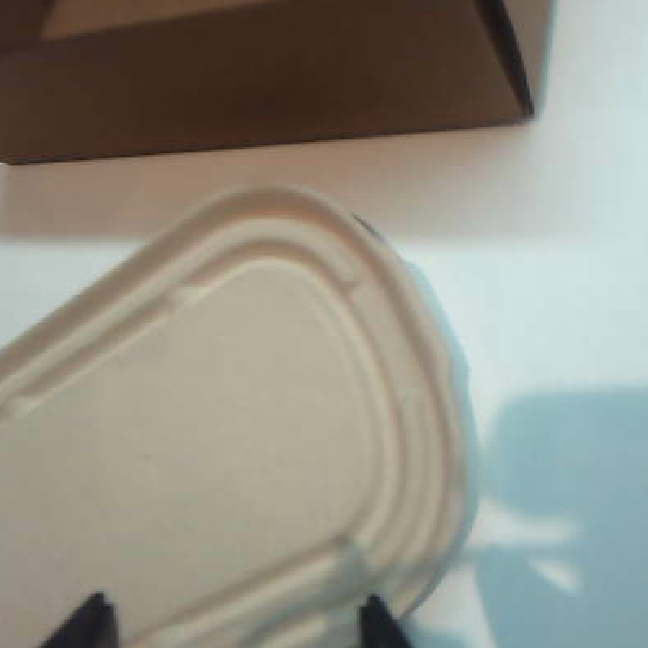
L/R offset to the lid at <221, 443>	left: 1.8 centimetres
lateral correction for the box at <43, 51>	left
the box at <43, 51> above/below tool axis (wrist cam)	up: 4.2 centimetres
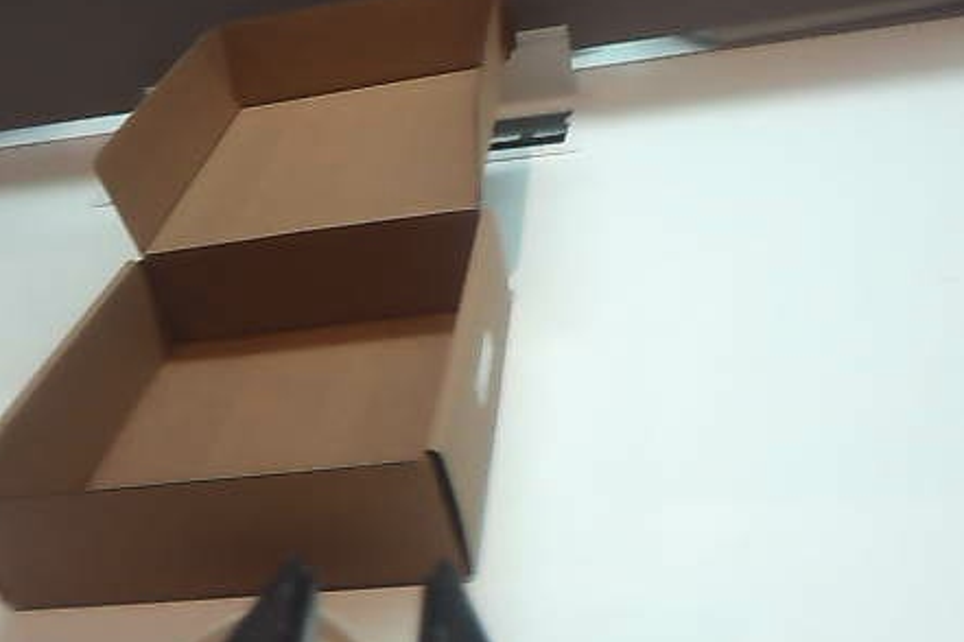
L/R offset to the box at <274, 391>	left: 9.6 centimetres
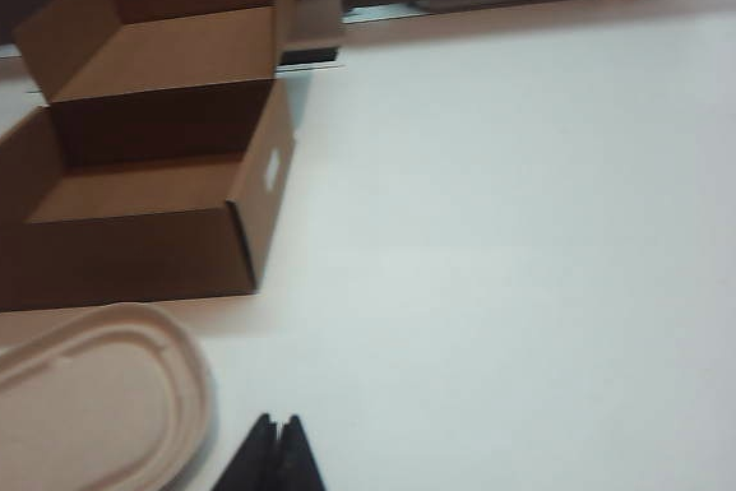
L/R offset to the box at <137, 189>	left: 15.6 centimetres
